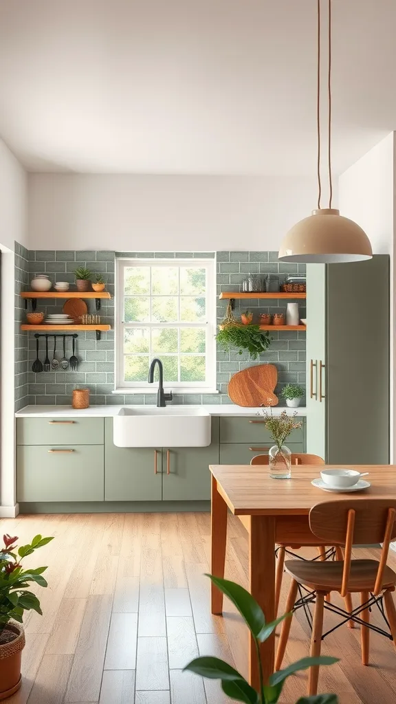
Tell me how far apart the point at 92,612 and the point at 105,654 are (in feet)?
1.63

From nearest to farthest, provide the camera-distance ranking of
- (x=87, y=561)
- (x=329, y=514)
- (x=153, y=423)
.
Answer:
1. (x=329, y=514)
2. (x=87, y=561)
3. (x=153, y=423)

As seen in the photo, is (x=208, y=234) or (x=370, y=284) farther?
(x=208, y=234)

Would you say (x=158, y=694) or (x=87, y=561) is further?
(x=87, y=561)

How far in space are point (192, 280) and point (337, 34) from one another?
3.14 m

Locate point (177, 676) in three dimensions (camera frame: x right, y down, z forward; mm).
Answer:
(-85, 1356, 2795)

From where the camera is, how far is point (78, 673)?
281cm

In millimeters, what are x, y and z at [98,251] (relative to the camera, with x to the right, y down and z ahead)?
(-880, -886, 5930)

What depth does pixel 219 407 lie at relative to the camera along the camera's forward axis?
19.2ft

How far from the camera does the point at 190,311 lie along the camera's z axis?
20.2 ft

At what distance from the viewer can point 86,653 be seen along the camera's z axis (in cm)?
300

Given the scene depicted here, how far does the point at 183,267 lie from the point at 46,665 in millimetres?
3922

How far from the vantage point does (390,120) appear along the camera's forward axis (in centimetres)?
446

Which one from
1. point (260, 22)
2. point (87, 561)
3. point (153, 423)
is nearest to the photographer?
point (260, 22)

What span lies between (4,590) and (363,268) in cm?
318

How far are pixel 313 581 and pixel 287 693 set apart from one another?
47cm

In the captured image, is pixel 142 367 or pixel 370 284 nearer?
pixel 370 284

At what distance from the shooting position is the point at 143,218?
592 centimetres

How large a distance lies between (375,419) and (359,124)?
79.2 inches

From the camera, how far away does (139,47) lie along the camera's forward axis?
3.37 m

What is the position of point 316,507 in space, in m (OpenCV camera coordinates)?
(0.43, 0.57, 2.45)

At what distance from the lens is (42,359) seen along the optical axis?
596cm

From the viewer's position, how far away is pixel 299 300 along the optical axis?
6098mm
